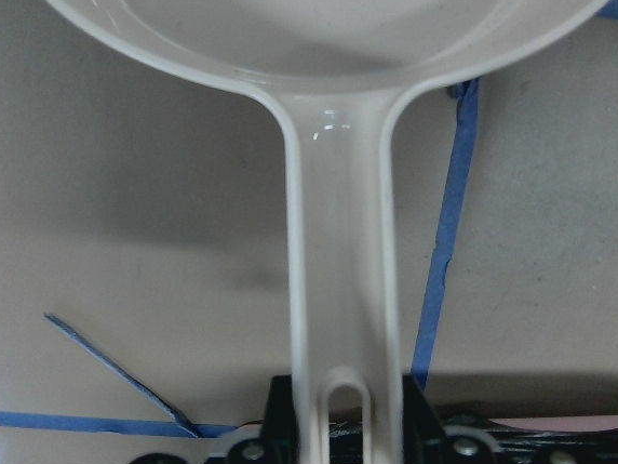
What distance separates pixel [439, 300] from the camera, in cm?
26.2 cm
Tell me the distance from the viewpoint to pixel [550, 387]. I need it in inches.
11.0 in
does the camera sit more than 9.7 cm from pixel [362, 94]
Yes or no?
yes
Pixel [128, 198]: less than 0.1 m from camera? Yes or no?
no
